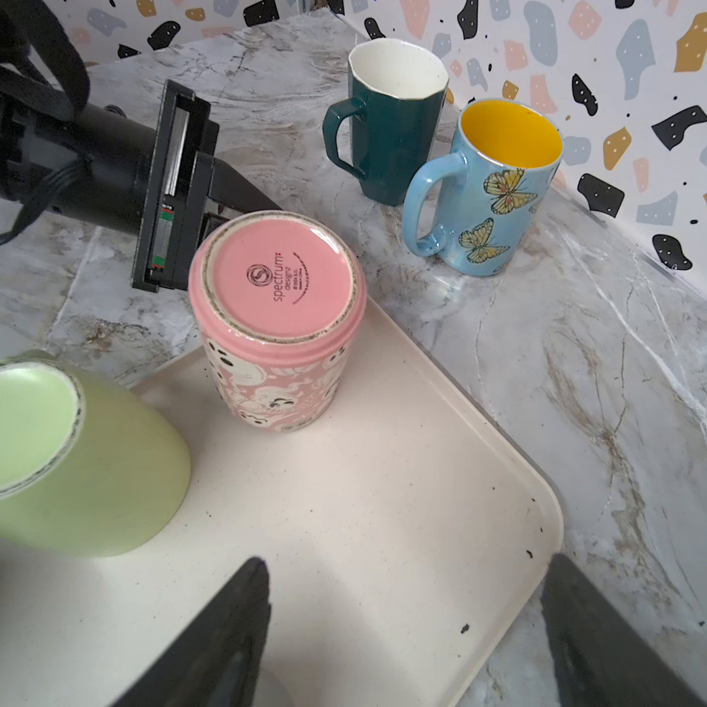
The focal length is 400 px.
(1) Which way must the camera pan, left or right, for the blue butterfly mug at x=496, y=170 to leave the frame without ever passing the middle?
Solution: left
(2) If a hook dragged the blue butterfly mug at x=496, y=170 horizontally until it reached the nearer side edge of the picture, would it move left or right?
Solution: right
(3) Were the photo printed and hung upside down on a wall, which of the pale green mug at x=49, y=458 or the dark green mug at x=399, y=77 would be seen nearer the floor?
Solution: the dark green mug
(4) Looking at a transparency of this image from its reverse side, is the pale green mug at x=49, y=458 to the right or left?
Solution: right
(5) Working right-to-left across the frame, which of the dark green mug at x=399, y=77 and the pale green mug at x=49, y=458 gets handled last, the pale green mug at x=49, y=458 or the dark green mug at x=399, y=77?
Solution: the pale green mug
